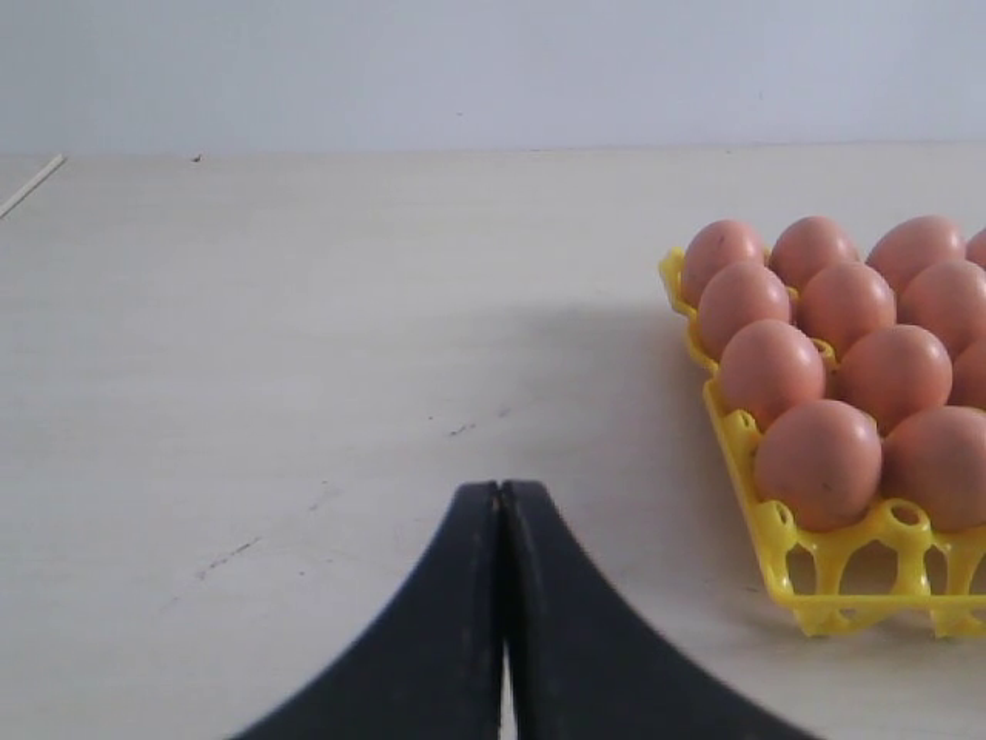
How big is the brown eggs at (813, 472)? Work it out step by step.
True size: about 4.3 cm
Edge pixels: (790, 508), (856, 409)
Apparent size = sqrt((856 - 790)^2 + (508 - 409)^2) = 119 px
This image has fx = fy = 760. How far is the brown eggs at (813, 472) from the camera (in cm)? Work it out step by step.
Depth = focal length * true size / apparent size = 760 * 4.3 / 119 = 27.5 cm
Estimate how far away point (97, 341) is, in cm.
44.0
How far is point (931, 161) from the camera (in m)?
0.644
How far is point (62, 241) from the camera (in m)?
0.539
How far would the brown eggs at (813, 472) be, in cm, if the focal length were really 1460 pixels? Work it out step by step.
Depth = focal length * true size / apparent size = 1460 * 4.3 / 119 = 52.8 cm
